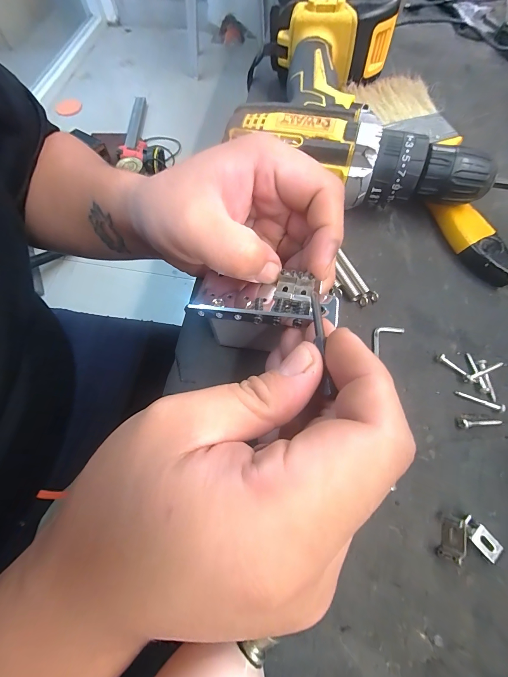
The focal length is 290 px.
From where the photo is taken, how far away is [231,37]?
1868 mm

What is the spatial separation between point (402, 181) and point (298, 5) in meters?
0.20

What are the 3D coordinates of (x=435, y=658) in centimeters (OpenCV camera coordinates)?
(8.5, 15.0, 13.4)

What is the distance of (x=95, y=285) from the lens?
3.774 feet

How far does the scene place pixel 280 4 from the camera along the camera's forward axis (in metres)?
0.26

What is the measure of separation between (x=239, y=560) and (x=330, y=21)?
1.231 ft

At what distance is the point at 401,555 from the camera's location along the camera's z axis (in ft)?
0.49

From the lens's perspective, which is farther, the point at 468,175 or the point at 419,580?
the point at 468,175

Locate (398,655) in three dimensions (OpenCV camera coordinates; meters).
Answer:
(0.068, 0.150, 0.135)

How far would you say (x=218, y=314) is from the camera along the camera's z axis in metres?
0.16

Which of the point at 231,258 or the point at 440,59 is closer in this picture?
the point at 231,258

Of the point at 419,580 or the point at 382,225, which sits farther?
the point at 382,225

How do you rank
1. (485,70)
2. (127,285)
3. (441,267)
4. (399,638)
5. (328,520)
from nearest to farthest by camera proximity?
(328,520) < (399,638) < (441,267) < (485,70) < (127,285)

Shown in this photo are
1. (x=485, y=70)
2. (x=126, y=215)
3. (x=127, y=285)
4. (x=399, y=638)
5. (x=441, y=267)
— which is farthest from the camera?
(x=127, y=285)

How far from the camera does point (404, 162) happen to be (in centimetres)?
19.3

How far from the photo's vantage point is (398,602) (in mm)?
143

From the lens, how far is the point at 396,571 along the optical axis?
5.82 inches

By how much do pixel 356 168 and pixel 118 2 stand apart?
2.67 metres

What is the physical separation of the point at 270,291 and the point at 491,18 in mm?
487

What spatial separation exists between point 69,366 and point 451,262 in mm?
396

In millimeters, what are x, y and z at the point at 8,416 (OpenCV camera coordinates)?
(-218, 69, 254)

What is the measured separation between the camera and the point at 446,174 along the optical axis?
0.641 feet
